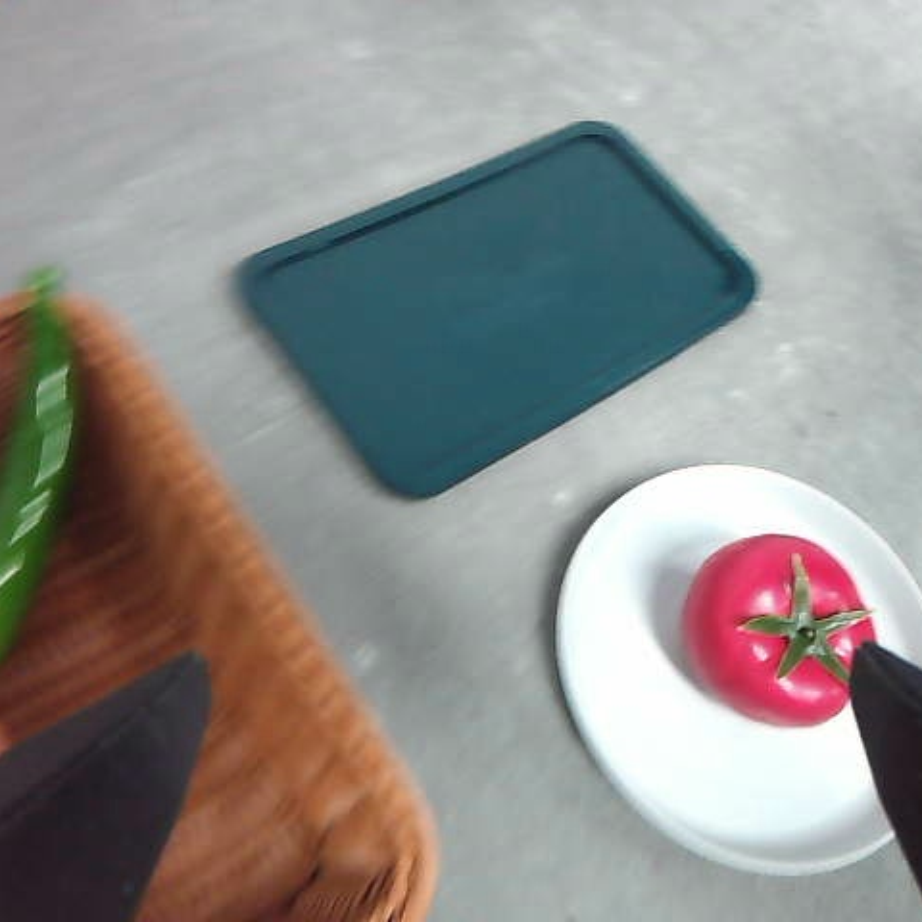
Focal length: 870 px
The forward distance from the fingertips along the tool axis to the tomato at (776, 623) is twenty-one centimetres.
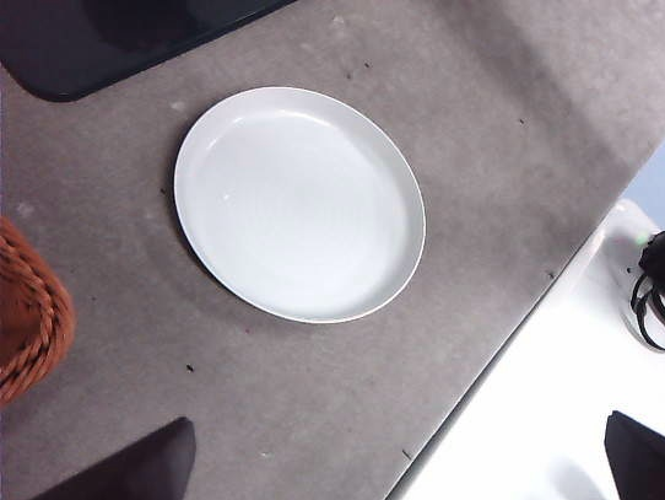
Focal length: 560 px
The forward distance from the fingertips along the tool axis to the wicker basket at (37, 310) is fifteen centimetres.
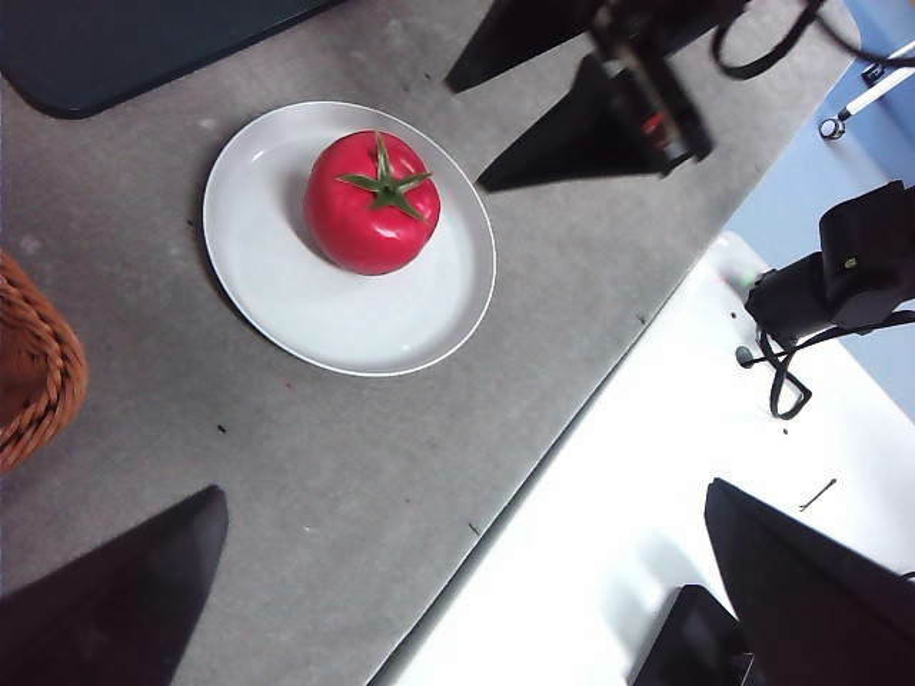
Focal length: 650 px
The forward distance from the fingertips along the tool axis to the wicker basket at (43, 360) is fifteen centimetres.
